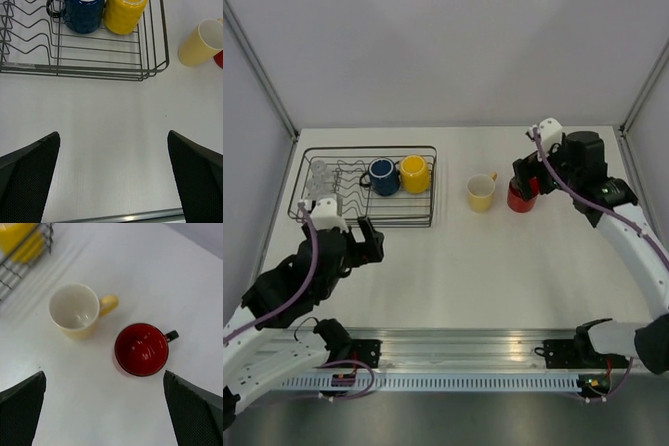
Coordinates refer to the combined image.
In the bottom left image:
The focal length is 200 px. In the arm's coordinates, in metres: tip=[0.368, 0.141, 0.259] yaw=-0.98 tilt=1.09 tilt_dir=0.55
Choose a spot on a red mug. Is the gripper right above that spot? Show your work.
Red mug: at (142, 349)
Going straight down, the gripper lands at: (95, 387)
Gap right in the image ≈ 0.086 m
Gap up in the image ≈ 0.070 m
Image right, in the arm's axes = (cos(yaw), sin(yaw)) = (cos(-0.98), sin(-0.98)) = (0.557, -0.830)
Image up, in the arm's axes = (-sin(yaw), cos(yaw)) = (0.830, 0.557)
Move = gap right × image right + gap up × image up = 0.086 × (0.557, -0.830) + 0.070 × (0.830, 0.557) = (0.106, -0.032) m
New position = tip + move = (0.368, 0.141) + (0.106, -0.032) = (0.474, 0.109) m
Length of the move = √(0.106² + (-0.032)²) = 0.111 m
Lined up (within 0.02 m)? 0.111 ≥ 0.02, so no
